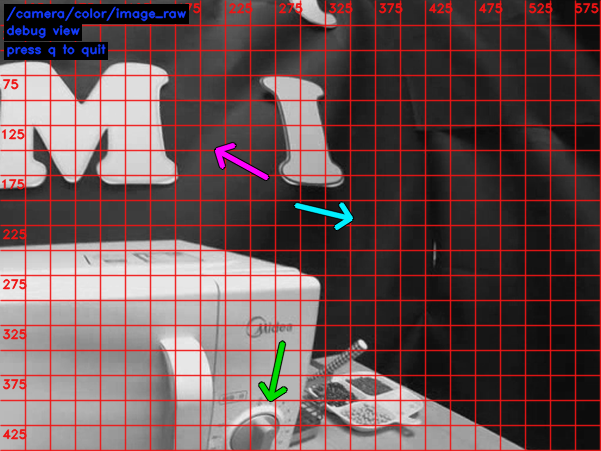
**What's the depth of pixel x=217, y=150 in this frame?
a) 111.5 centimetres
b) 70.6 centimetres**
b

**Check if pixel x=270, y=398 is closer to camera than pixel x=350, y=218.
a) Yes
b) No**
a

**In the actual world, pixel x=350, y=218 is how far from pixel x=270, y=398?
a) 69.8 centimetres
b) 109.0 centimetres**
a

